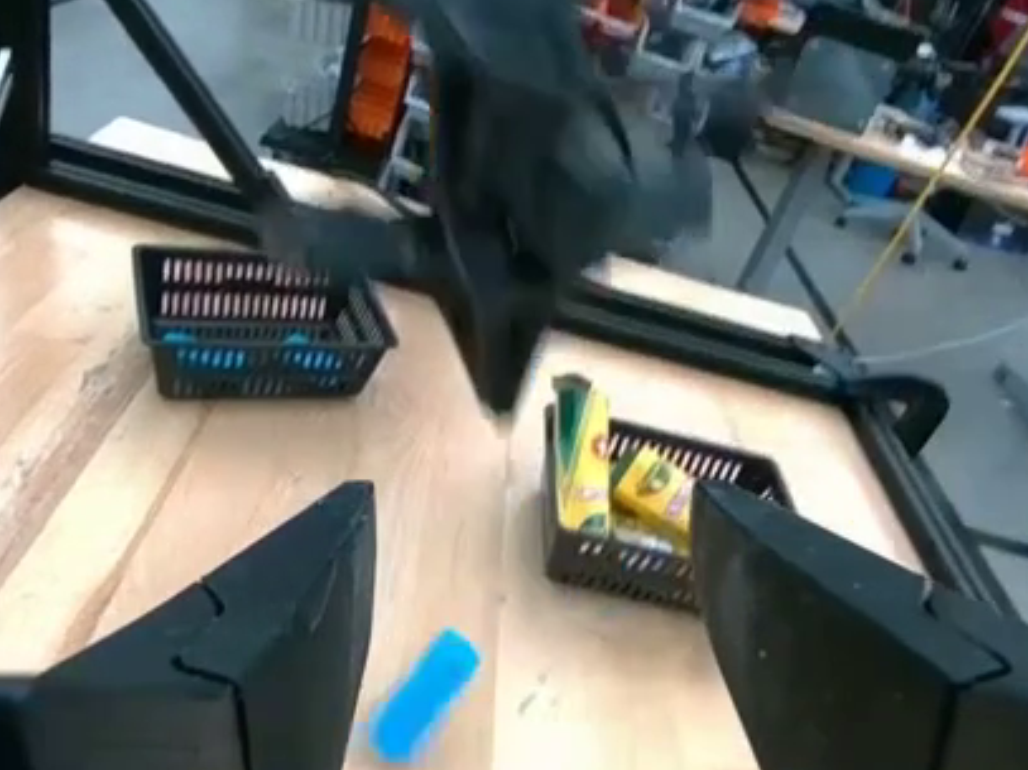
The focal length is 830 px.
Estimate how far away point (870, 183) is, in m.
4.318
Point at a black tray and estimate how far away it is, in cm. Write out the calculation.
Position in the image: (233, 294)
Edges: (140, 321), (387, 321)
Apparent size = 387 − 140 = 247 px
Actual size ≈ 16.6 cm
Distance = focal length × actual size ÷ apparent size = 830 × 16.6 ÷ 247 = 55.8 cm
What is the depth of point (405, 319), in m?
0.654
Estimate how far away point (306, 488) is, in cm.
47.3
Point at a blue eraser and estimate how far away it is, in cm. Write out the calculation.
Position in the image: (418, 705)
Edges: (382, 754), (466, 640)
Apparent size = √((466 − 382)² + (754 − 640)²) = 142 px
Actual size ≈ 5.9 cm
Distance = focal length × actual size ÷ apparent size = 830 × 5.9 ÷ 142 = 34.5 cm
